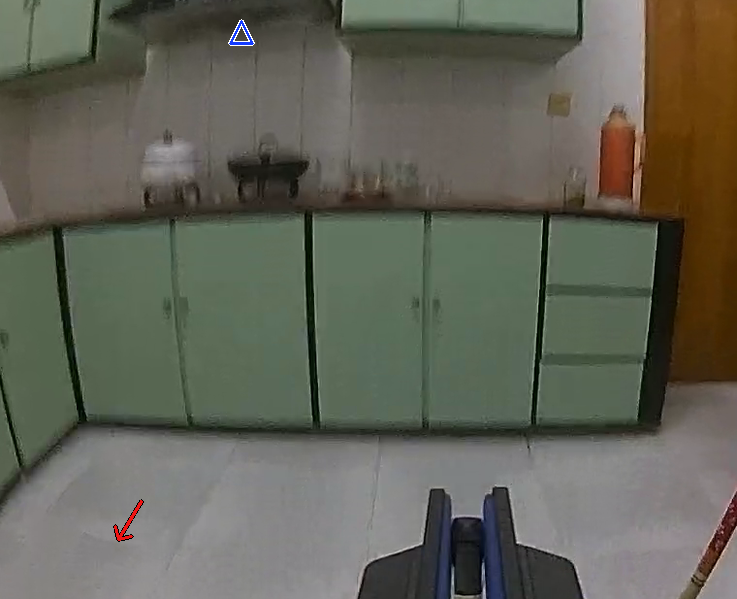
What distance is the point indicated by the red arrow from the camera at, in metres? About 1.41 m.
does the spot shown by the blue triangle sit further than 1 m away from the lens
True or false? True.
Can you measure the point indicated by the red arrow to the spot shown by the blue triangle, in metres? About 1.91 m.
